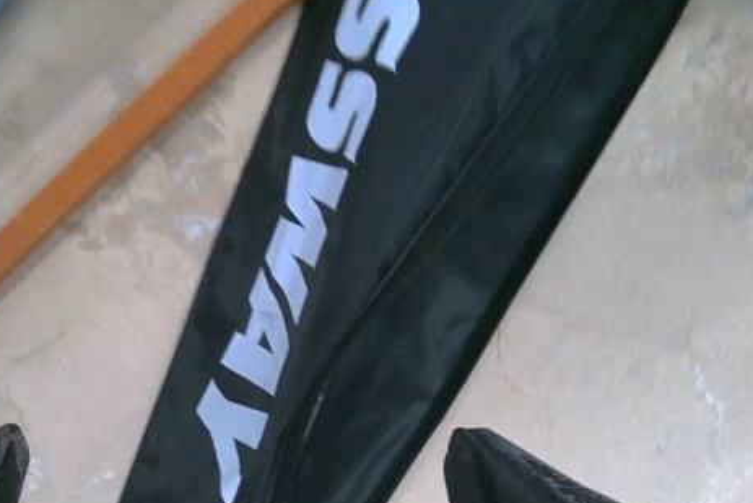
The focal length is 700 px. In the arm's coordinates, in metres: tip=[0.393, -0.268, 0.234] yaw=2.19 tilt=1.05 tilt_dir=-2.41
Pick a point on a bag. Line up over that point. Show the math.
Bag: at (475, 49)
Where the gripper would land: (343, 462)
Error right in the picture ≈ 0.067 m
Error up in the picture ≈ 0.180 m
Picture right, in the arm's axes = (cos(yaw), sin(yaw)) = (cos(2.19), sin(2.19)) = (-0.580, 0.814)
Picture up, in the arm's axes = (-sin(yaw), cos(yaw)) = (-0.814, -0.580)
Move = error right × picture right + error up × picture up = 0.067 × (-0.580, 0.814) + 0.180 × (-0.814, -0.580) = (-0.185, -0.050) m
Goal = tip + move = (0.393, -0.268) + (-0.185, -0.050) = (0.208, -0.318) m
Distance to move = √((-0.185)² + (-0.050)²) = 0.192 m
Already lined up (within 0.02 m)? 0.192 ≥ 0.02, so no
